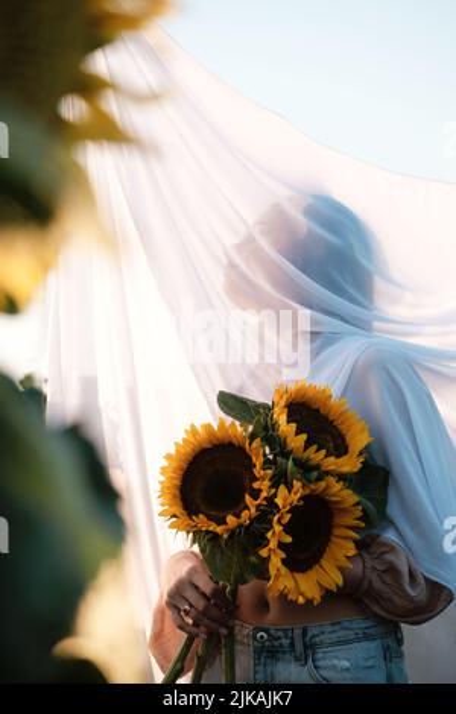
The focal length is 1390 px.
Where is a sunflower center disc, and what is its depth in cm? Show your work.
Pixel: (218, 482)
Edges: (195, 514), (240, 447)
Size in pixels = sqrt((240 - 195)^2 + (514 - 447)^2) = 81 px
Physical size: about 12.0 cm
Depth = focal length * physical size / size in pixels = 1390 * 12.0 / 81 = 205.9 cm
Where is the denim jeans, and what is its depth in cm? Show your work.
Pixel: (316, 653)
Edges: (213, 660), (402, 650)
Size in pixels = sqrt((402 - 213)^2 + (660 - 650)^2) = 189 px
Physical size: about 29.3 cm
Depth = focal length * physical size / size in pixels = 1390 * 29.3 / 189 = 215.5 cm
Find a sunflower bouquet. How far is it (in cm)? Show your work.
Pixel: (272, 499)
Edges: (172, 681), (330, 389)
Size in pixels = sqrt((330 - 172)^2 + (681 - 389)^2) = 332 px
Physical size: about 49.6 cm
Depth = focal length * physical size / size in pixels = 1390 * 49.6 / 332 = 207.7 cm
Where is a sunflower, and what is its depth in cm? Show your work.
Pixel: (312, 538)
Edges: (291, 599), (332, 477)
Size in pixels = sqrt((332 - 291)^2 + (599 - 477)^2) = 129 px
Physical size: about 19.2 cm
Depth = focal length * physical size / size in pixels = 1390 * 19.2 / 129 = 206.9 cm
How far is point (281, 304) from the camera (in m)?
2.51
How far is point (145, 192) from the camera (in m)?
2.54
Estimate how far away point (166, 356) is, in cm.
256.8
